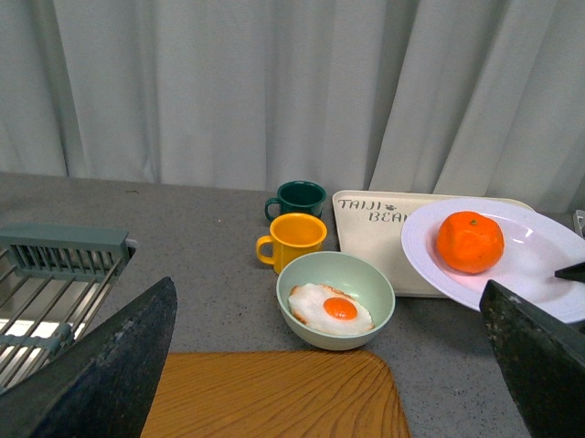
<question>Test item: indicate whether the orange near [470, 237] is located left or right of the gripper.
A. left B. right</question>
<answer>B. right</answer>
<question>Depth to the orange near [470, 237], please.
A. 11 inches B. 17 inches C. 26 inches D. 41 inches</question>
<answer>B. 17 inches</answer>
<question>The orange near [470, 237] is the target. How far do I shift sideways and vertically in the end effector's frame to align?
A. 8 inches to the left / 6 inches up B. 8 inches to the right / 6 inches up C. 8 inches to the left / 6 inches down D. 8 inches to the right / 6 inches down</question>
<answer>D. 8 inches to the right / 6 inches down</answer>
